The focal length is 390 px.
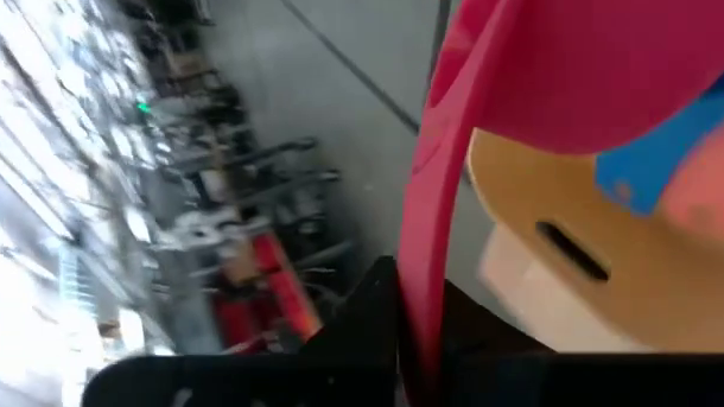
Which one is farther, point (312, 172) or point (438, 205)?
point (312, 172)

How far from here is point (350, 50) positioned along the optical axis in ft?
7.826

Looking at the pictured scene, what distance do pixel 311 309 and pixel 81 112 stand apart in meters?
3.292

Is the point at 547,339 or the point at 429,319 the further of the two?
the point at 547,339

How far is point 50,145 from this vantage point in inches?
149.24

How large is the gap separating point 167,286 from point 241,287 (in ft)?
4.837

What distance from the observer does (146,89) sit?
4.607 m

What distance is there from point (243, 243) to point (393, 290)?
3610mm

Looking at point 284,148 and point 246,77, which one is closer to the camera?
point 284,148

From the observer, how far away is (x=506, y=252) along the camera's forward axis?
347 mm

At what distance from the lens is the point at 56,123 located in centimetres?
381.2

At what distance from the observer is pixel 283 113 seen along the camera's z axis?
4.298 metres

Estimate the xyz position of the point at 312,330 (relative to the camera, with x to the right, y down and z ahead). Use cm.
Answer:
(-37.7, 97.3, 292.7)

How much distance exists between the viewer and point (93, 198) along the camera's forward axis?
165.81 inches

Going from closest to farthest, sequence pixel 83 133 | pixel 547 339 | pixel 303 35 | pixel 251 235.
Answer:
pixel 547 339, pixel 303 35, pixel 251 235, pixel 83 133

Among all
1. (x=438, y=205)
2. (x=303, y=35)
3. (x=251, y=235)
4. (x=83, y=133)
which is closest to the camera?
(x=438, y=205)

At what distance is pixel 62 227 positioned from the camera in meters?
3.902

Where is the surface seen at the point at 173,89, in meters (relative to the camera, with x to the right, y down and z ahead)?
(-2.321, -1.405, 4.775)

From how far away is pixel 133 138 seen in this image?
14.988 feet

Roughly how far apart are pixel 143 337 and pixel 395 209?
11.245ft

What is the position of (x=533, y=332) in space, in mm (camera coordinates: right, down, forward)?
(156, 118, 343)

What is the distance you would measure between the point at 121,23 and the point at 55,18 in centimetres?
68.1

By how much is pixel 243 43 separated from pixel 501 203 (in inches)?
202.15
